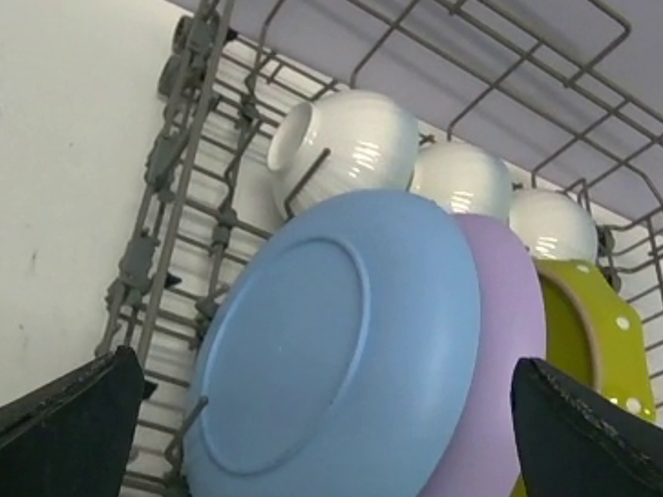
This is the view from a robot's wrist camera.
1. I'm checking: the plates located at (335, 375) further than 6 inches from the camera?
Yep.
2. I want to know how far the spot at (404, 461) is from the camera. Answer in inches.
Approximately 10.6 inches.
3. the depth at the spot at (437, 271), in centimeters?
Approximately 29.7 centimeters.
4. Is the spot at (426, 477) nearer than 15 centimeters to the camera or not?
Nope.
